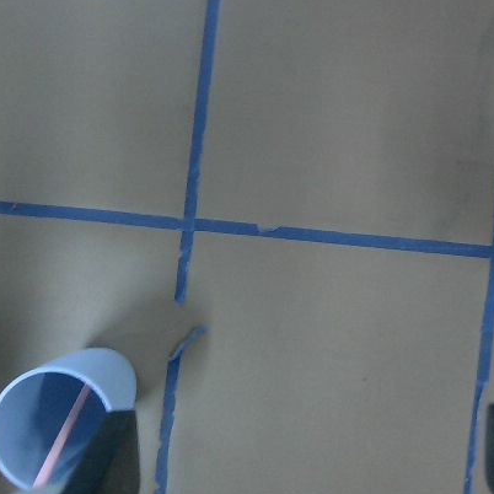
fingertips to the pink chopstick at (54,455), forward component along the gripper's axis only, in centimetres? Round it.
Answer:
22 centimetres
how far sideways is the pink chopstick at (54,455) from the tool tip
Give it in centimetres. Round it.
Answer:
Left: 16 centimetres
